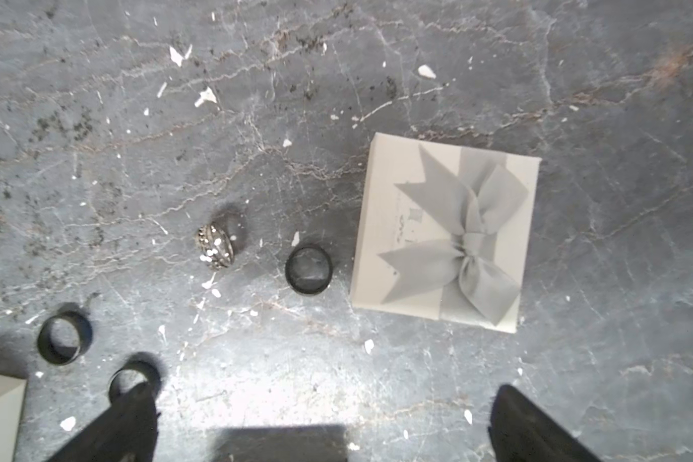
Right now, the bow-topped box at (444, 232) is 8.6 cm from the gripper tips.
